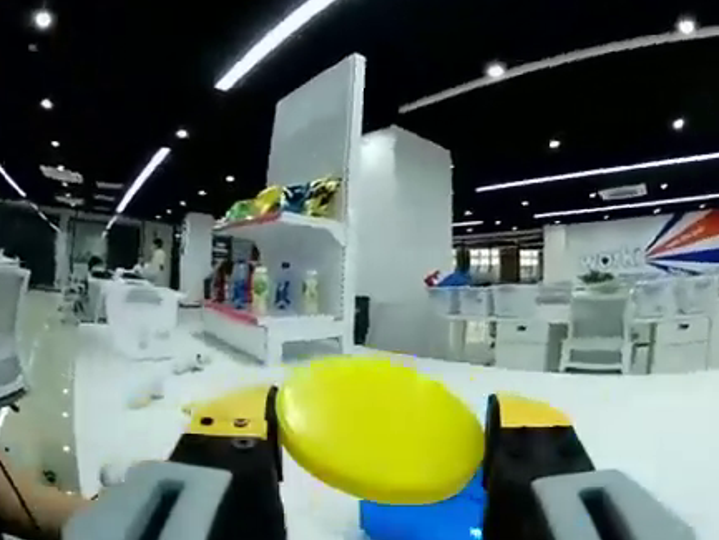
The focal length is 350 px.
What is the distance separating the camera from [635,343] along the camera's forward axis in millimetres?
1795

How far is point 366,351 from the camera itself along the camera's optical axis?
4.953 feet

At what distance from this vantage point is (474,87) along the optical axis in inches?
105.04

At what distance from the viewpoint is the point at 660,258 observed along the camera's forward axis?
611.4cm

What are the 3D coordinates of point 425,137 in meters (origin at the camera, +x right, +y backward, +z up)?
(0.802, -3.978, 1.602)

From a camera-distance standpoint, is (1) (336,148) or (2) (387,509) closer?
(2) (387,509)

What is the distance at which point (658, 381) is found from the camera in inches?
27.06

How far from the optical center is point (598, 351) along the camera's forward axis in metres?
1.93

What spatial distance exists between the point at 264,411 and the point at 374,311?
2991 mm

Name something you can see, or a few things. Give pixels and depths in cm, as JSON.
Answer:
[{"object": "yellow lid", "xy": [381, 427], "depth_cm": 9.4}]

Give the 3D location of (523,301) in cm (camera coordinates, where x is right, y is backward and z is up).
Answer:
(127.7, -253.5, -27.7)

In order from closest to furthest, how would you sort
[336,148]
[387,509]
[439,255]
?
[387,509] → [336,148] → [439,255]

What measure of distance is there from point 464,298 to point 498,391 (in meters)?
1.96

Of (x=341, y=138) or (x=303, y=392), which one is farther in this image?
(x=341, y=138)

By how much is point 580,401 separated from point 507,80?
10.076ft

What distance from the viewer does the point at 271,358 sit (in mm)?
1173

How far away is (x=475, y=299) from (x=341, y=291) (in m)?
1.67

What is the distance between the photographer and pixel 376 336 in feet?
10.03
